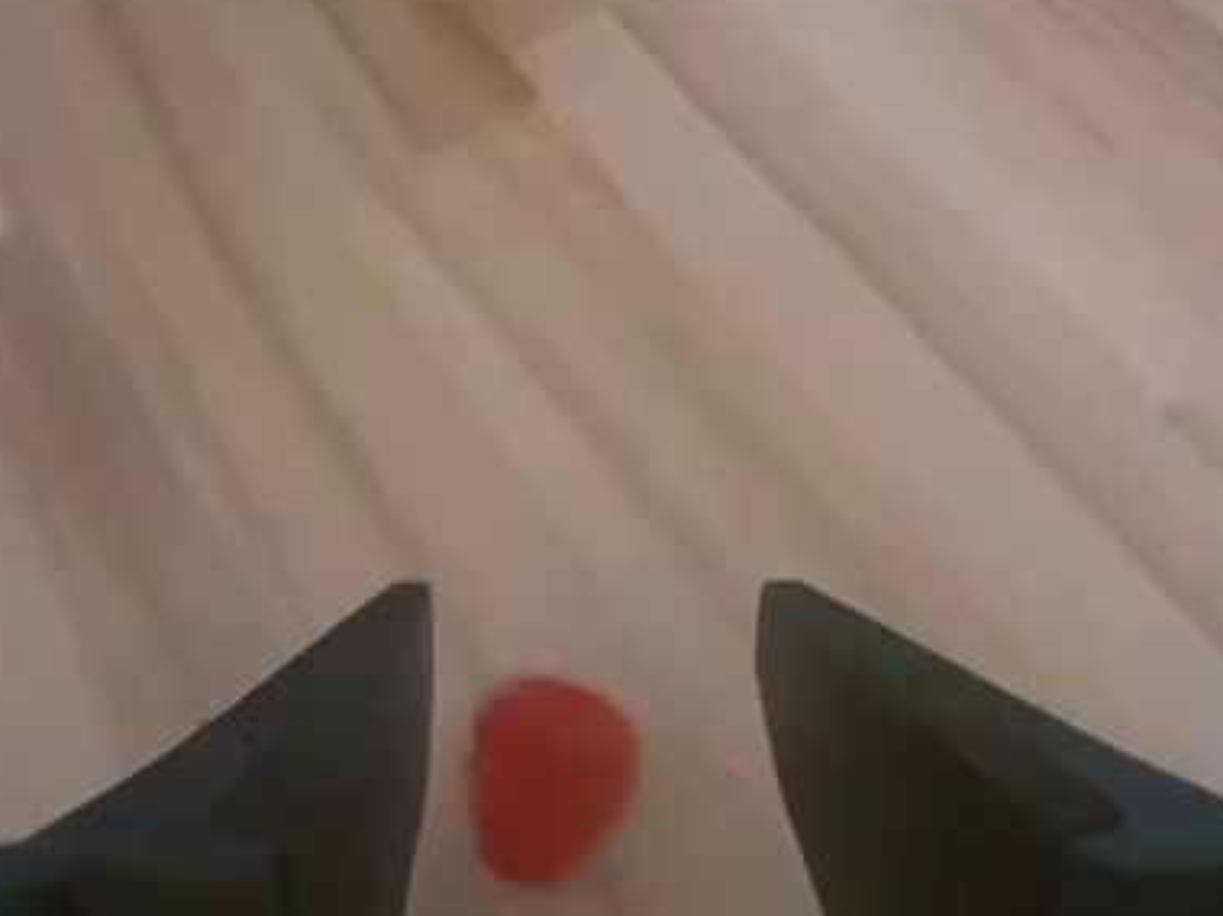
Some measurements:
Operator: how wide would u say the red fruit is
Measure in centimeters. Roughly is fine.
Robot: 2 centimeters
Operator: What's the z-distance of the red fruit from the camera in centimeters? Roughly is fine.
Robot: 15 centimeters
